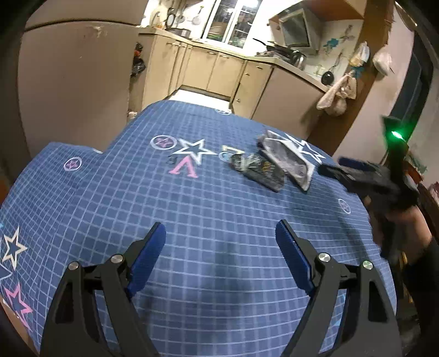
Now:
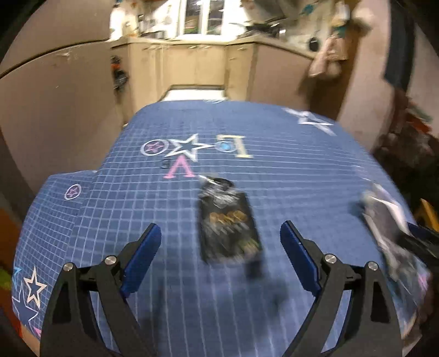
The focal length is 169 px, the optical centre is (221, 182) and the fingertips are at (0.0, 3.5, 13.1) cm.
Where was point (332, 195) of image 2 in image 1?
[317, 220]
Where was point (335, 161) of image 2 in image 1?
[323, 192]
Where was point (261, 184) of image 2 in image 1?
[254, 197]
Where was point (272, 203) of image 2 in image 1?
[262, 216]
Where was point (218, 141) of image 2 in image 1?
[222, 150]
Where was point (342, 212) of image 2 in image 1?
[325, 235]
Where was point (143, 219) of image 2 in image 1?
[144, 204]
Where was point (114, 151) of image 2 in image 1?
[124, 136]
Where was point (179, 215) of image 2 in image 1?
[178, 208]
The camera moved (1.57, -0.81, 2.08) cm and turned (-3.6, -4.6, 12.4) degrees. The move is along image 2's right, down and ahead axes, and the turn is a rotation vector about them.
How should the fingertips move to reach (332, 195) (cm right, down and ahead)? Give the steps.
Same point in image 1: (317, 220)
Lens distortion: too large to triangulate
Depth by eye ≈ 20.0 cm
Right of the camera ≈ 15.8 cm
Down from the camera ≈ 1.9 cm
From the fingertips = (right, down, depth) − fingertips = (15.8, 1.9, 20.0) − (0.0, 3.5, 13.1) = (15.8, -1.6, 6.9) cm
If I closed now, would that point be between the fingertips? no
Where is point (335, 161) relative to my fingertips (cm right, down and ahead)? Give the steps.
Same point in image 1: (323, 192)
Lens distortion: too large to triangulate
Depth by eye ≈ 26.3 cm
Right of the camera ≈ 21.5 cm
Down from the camera ≈ -3.8 cm
From the fingertips = (right, down, depth) − fingertips = (21.5, -3.8, 26.3) − (0.0, 3.5, 13.1) = (21.5, -7.3, 13.2) cm
If I closed now, would that point be between the fingertips? no
